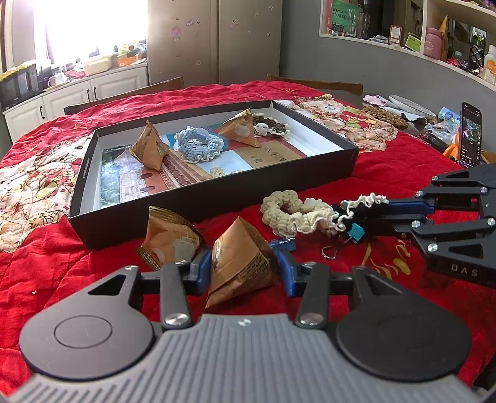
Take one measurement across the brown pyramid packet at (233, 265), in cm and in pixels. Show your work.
Real size ≈ 3.8 cm
Endpoints: (222, 234), (244, 293)
Size in the image = √((244 - 222)² + (293 - 234)²) = 63 px
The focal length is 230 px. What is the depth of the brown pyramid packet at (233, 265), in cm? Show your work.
Depth = focal length × real size / size in the image = 230 × 3.8 / 63 = 13.9 cm
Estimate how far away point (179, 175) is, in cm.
26.0
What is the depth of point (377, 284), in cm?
7.9
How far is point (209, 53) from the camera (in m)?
1.265
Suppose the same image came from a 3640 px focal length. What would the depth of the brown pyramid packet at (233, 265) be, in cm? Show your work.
Depth = focal length × real size / size in the image = 3640 × 3.8 / 63 = 219.6 cm
